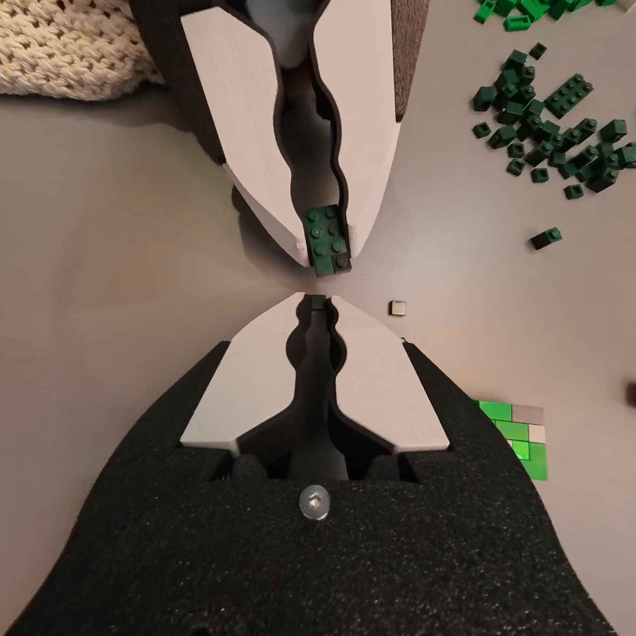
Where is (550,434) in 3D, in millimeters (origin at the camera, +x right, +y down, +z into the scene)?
(124, 62, 142)

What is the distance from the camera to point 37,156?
0.493 feet

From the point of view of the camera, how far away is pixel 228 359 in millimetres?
86

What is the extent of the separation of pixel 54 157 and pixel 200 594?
0.713ft

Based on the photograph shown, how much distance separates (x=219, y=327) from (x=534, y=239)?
188 millimetres

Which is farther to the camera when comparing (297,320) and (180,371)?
(180,371)

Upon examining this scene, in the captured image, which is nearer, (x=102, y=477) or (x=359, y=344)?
(x=102, y=477)

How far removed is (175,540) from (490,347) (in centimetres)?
16.0

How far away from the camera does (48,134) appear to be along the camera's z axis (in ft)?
0.50

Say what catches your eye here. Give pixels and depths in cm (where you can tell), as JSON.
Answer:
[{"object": "small dark green tile", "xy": [317, 302], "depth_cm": 14.5}, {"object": "small shiny tile", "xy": [397, 307], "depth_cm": 14.6}, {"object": "plate", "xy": [325, 230], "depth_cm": 12.3}, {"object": "bright green tiled block", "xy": [512, 437]}]

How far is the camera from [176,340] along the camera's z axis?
0.14m

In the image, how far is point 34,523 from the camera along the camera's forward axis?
0.12 m

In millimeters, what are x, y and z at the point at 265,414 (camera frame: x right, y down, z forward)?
(-14, 25, 69)

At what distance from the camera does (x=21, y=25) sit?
13.6 centimetres

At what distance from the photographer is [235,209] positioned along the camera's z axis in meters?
0.15

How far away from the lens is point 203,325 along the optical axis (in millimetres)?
141

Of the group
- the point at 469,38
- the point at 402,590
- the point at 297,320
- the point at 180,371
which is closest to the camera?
the point at 402,590

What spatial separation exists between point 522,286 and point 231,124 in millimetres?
169
